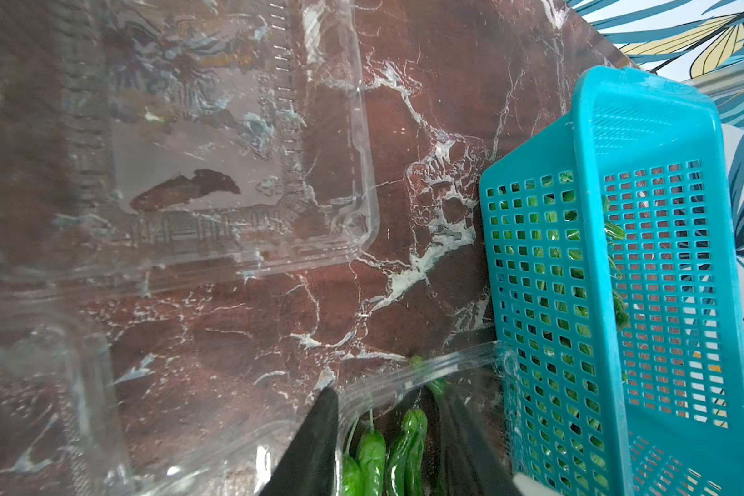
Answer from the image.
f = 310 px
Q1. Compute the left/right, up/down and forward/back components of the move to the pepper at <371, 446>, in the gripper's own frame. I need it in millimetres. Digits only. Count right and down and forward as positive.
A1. -10, +111, +48

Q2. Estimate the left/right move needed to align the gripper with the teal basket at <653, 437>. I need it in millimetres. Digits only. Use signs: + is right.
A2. +279

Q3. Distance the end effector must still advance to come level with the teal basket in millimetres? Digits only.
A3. 129

